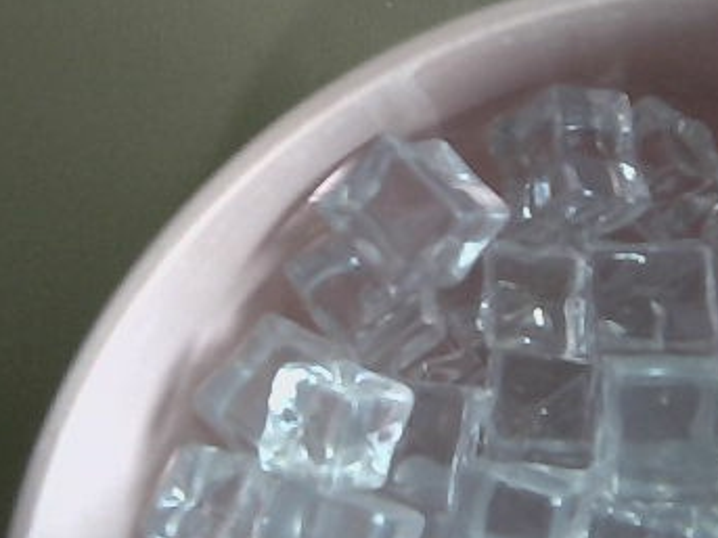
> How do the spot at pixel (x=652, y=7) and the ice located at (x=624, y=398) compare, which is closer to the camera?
Pretty sure it's the spot at pixel (x=652, y=7).
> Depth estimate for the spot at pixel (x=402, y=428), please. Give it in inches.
I'd say 6.9 in.
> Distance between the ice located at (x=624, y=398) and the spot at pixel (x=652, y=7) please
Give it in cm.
They're about 7.4 cm apart.
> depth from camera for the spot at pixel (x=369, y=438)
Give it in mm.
Depth: 172 mm.
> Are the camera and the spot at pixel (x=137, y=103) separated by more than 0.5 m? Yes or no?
no
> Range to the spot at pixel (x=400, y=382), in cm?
About 17.5 cm from the camera.
